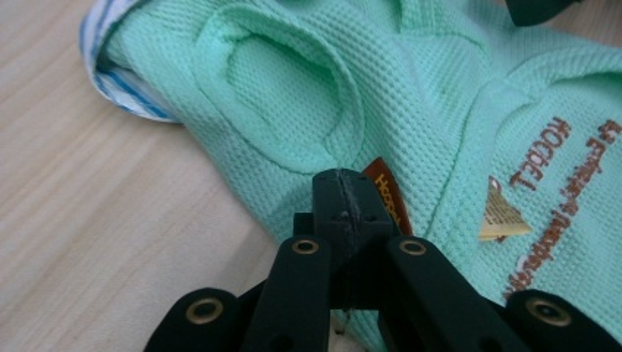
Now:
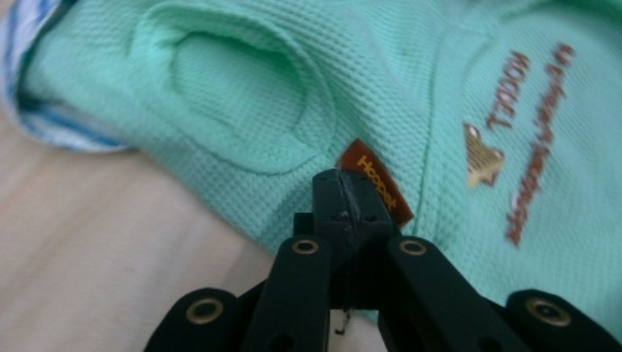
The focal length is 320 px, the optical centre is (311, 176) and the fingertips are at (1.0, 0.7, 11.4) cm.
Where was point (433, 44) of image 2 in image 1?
[473, 89]
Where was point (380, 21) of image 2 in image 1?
[426, 60]
